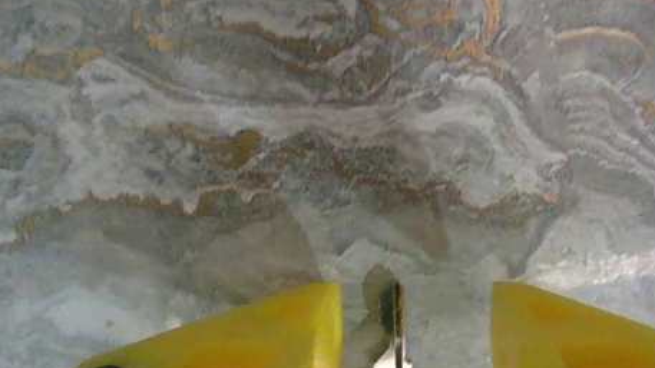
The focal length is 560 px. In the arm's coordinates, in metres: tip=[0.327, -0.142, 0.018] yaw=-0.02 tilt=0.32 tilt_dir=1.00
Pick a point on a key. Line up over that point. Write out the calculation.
Key: pixel (393, 367)
Going straight down, the gripper lands at: (412, 301)
Error right in the image ≈ -0.004 m
Error up in the image ≈ -0.012 m
Image right, in the arm's axes = (cos(yaw), sin(yaw)) = (cos(-0.02), sin(-0.02)) = (1.000, -0.020)
Image up, in the arm's axes = (-sin(yaw), cos(yaw)) = (0.020, 1.000)
Move = error right × image right + error up × image up = -0.004 × (1.000, -0.020) + (-0.012) × (0.020, 1.000) = (-0.004, -0.012) m
New position = tip + move = (0.327, -0.142) + (-0.004, -0.012) = (0.323, -0.154) m
Length of the move = √((-0.004)² + (-0.012)²) = 0.013 m
Lined up before moving (within 0.02 m)? 0.013 < 0.02, so yes
